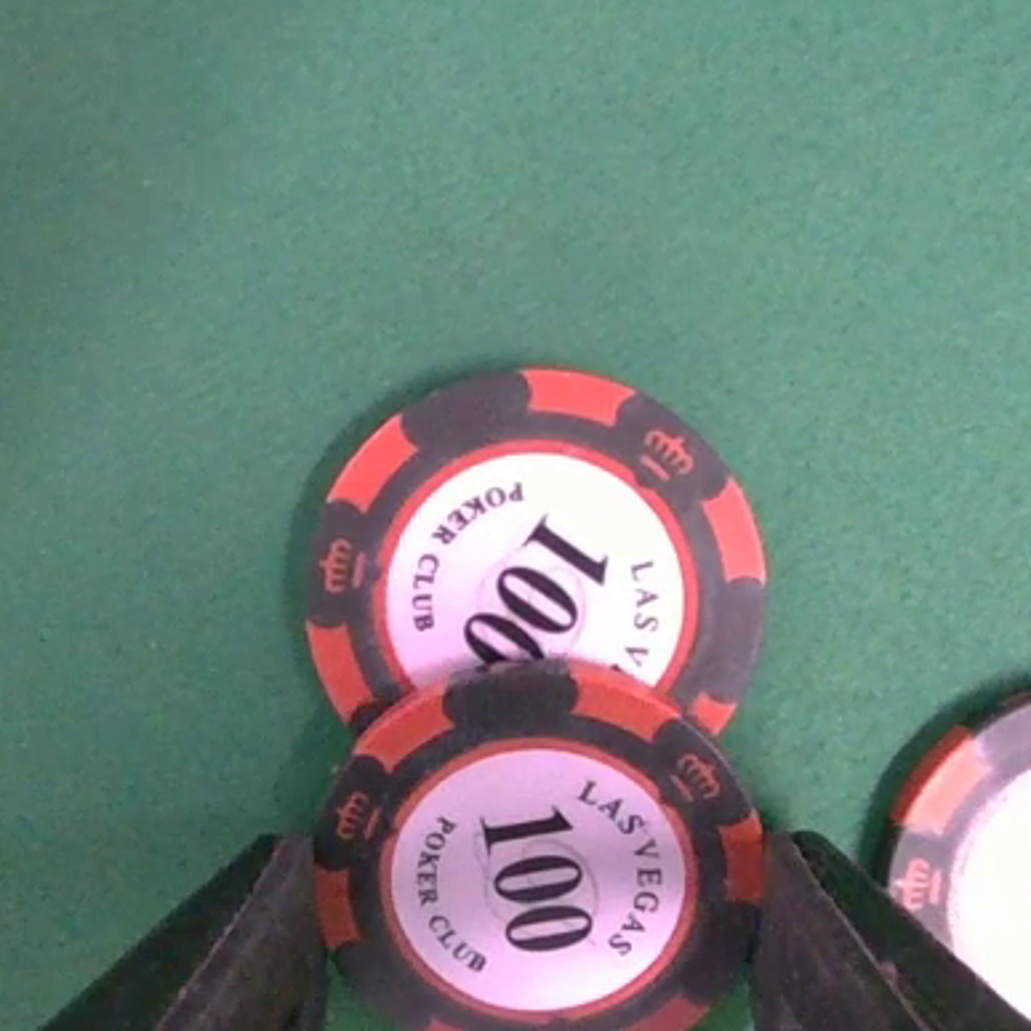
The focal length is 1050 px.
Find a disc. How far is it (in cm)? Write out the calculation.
Position in the image: (542, 845)
Opposite edges: (318, 868), (763, 868)
Apparent size = 763 − 318 = 445 px
Real size ≈ 3.7 cm
Depth = focal length × real size / apparent size = 1050 × 3.7 / 445 = 8.7 cm
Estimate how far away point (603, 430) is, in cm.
8.9
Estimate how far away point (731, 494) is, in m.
0.09
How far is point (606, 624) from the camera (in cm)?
9.0
